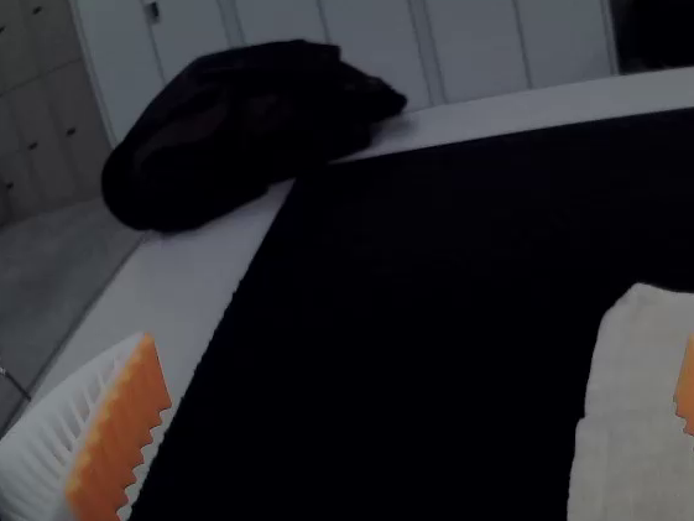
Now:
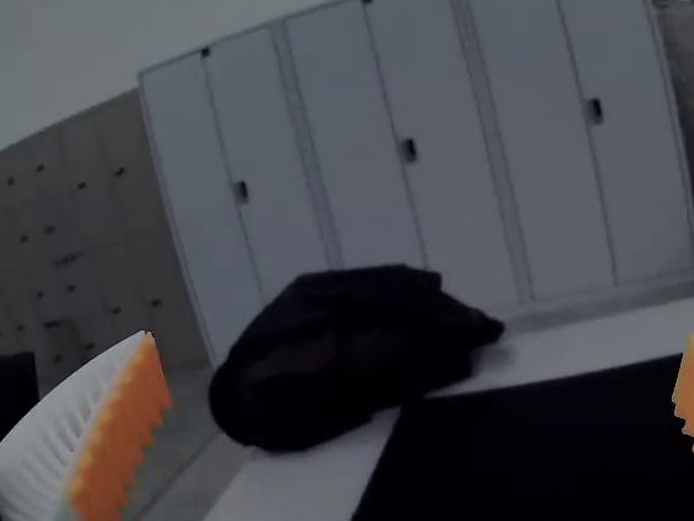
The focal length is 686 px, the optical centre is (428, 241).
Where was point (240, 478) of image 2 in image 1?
[133, 264]
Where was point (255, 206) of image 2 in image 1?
[166, 24]
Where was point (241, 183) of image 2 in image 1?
[153, 4]
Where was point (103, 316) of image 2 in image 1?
[21, 154]
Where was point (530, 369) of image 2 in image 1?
[433, 136]
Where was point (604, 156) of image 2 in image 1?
out of view
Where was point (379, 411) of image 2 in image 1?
[274, 183]
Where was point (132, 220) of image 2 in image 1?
[48, 55]
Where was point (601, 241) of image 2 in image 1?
[514, 47]
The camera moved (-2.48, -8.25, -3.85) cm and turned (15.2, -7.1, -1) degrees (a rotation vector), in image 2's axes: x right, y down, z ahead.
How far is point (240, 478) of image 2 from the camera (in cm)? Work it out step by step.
Match in image 1: (133, 264)
Lens distortion: too large to triangulate
Depth ≈ 84.3 cm
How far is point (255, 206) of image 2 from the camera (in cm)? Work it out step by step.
Match in image 1: (166, 24)
Lens distortion: too large to triangulate
Depth ≈ 387.7 cm
